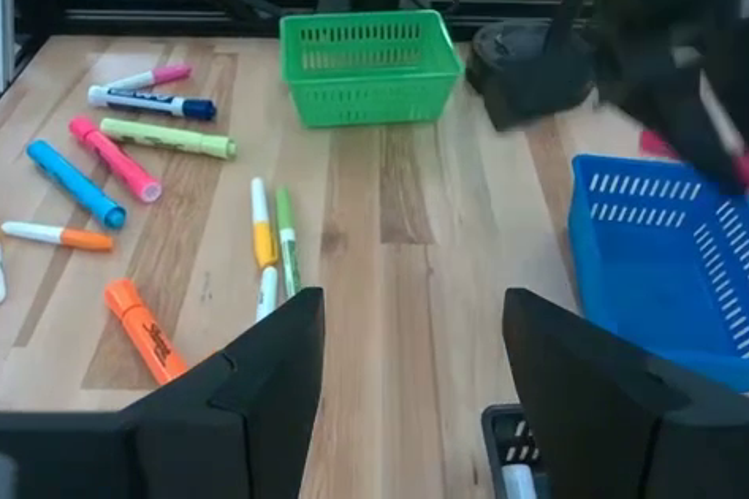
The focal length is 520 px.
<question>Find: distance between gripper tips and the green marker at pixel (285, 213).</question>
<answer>Estimated at 0.283 meters.</answer>
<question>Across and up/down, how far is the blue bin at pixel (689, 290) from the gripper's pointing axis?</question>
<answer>It's 0.212 meters right and 0.116 meters down in the gripper's frame.</answer>
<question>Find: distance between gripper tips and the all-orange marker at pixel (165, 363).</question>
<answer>Estimated at 0.231 meters.</answer>
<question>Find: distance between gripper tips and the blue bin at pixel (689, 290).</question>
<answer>Estimated at 0.324 meters.</answer>
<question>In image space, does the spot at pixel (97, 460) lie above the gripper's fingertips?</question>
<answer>No.</answer>
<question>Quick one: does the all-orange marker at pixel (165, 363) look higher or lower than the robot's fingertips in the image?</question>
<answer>The all-orange marker at pixel (165, 363) is lower in the image.</answer>
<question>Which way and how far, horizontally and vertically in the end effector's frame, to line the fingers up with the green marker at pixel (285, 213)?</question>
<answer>Shift 0.070 meters left and 0.077 meters down.</answer>
